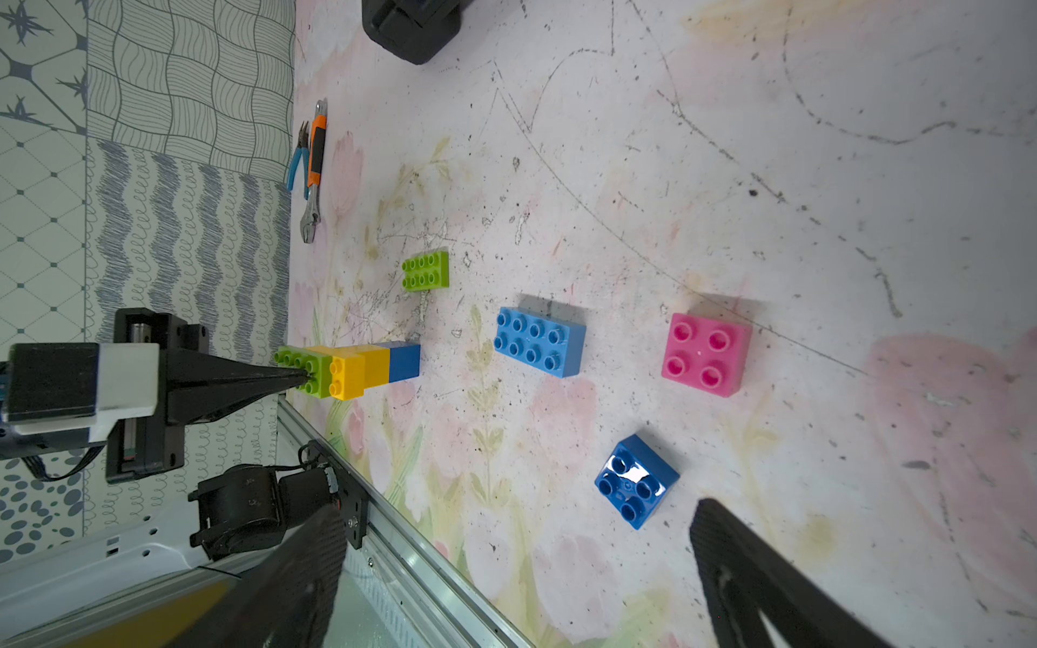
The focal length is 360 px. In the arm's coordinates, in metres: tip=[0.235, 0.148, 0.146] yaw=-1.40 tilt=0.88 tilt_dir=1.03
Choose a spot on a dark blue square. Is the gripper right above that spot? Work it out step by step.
Dark blue square: pixel (637, 481)
Spot straight below the gripper: (687, 431)
Error right in the image ≈ -0.021 m
Error up in the image ≈ -0.026 m
Image right, in the arm's axes = (cos(yaw), sin(yaw)) = (cos(-1.40), sin(-1.40)) = (0.170, -0.985)
Image up, in the arm's axes = (-sin(yaw), cos(yaw)) = (0.985, 0.170)
Move = error right * image right + error up * image up = -0.021 * (0.170, -0.985) + (-0.026) * (0.985, 0.170) = (-0.029, 0.016) m
Goal = tip + move = (0.235, 0.148) + (-0.029, 0.016) = (0.206, 0.164) m
Length of the move = sqrt((-0.029)^2 + 0.016^2) = 0.033 m
Lined up (within 0.02 m)? 0.033 >= 0.02, so no
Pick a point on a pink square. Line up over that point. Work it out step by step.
Pink square: pixel (704, 354)
Spot straight below the gripper: (687, 431)
Error right in the image ≈ 0.015 m
Error up in the image ≈ 0.040 m
Image right, in the arm's axes = (cos(yaw), sin(yaw)) = (cos(-1.40), sin(-1.40)) = (0.170, -0.985)
Image up, in the arm's axes = (-sin(yaw), cos(yaw)) = (0.985, 0.170)
Move = error right * image right + error up * image up = 0.015 * (0.170, -0.985) + 0.040 * (0.985, 0.170) = (0.042, -0.008) m
Goal = tip + move = (0.235, 0.148) + (0.042, -0.008) = (0.277, 0.140) m
Length of the move = sqrt(0.042^2 + (-0.008)^2) = 0.043 m
Lined up already (within 0.02 m)? 0.043 >= 0.02, so no
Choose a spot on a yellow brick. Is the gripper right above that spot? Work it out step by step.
Yellow brick: pixel (354, 370)
Spot straight below the gripper: (687, 431)
Error right in the image ≈ -0.241 m
Error up in the image ≈ 0.021 m
Image right, in the arm's axes = (cos(yaw), sin(yaw)) = (cos(-1.40), sin(-1.40)) = (0.170, -0.985)
Image up, in the arm's axes = (-sin(yaw), cos(yaw)) = (0.985, 0.170)
Move = error right * image right + error up * image up = -0.241 * (0.170, -0.985) + 0.021 * (0.985, 0.170) = (-0.020, 0.241) m
Goal = tip + move = (0.235, 0.148) + (-0.020, 0.241) = (0.215, 0.389) m
Length of the move = sqrt((-0.020)^2 + 0.241^2) = 0.242 m
Lined up (within 0.02 m)? 0.242 >= 0.02, so no
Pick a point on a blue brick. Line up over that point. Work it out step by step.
Blue brick: pixel (404, 361)
Spot straight below the gripper: (687, 431)
Error right in the image ≈ -0.258 m
Error up in the image ≈ 0.026 m
Image right, in the arm's axes = (cos(yaw), sin(yaw)) = (cos(-1.40), sin(-1.40)) = (0.170, -0.985)
Image up, in the arm's axes = (-sin(yaw), cos(yaw)) = (0.985, 0.170)
Move = error right * image right + error up * image up = -0.258 * (0.170, -0.985) + 0.026 * (0.985, 0.170) = (-0.018, 0.259) m
Goal = tip + move = (0.235, 0.148) + (-0.018, 0.259) = (0.217, 0.407) m
Length of the move = sqrt((-0.018)^2 + 0.259^2) = 0.260 m
Lined up already (within 0.02 m)? 0.260 >= 0.02, so no
